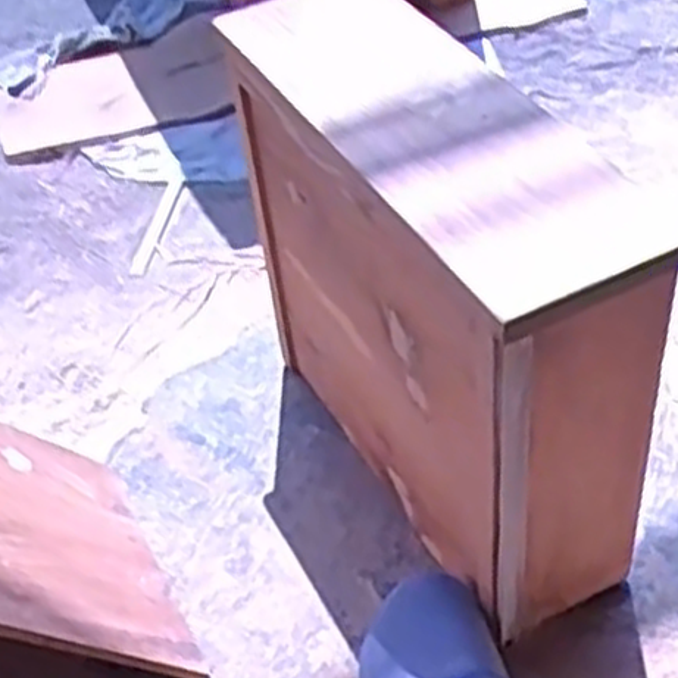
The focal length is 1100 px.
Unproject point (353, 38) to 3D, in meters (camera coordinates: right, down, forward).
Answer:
(0.011, -0.223, 0.833)

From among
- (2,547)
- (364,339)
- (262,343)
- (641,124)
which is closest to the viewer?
(2,547)

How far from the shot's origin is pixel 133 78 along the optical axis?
1.613 metres

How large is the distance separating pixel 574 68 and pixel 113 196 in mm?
675

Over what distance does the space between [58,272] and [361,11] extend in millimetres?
670

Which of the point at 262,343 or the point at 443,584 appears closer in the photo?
the point at 443,584

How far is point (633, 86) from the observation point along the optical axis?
1.538 m

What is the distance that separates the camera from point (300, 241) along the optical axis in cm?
91.8

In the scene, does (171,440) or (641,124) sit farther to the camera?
(641,124)

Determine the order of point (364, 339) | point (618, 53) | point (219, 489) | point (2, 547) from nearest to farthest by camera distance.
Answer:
point (2, 547) < point (364, 339) < point (219, 489) < point (618, 53)

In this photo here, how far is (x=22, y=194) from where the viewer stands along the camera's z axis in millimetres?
1501

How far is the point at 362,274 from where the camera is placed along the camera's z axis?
0.787 meters

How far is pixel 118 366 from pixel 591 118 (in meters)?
0.732

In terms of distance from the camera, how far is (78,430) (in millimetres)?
1098

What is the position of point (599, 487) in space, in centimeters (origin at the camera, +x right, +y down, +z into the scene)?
(18.3, 10.4, 76.2)

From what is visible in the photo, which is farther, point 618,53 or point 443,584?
point 618,53

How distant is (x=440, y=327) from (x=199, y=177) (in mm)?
845

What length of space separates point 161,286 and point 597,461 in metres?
0.710

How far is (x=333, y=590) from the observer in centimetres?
90.3

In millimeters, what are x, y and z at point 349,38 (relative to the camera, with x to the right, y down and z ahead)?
(8, -222, 832)

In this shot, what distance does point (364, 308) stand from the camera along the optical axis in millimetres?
826

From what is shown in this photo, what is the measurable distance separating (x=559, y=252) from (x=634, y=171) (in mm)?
737

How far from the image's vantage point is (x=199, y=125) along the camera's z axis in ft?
5.110
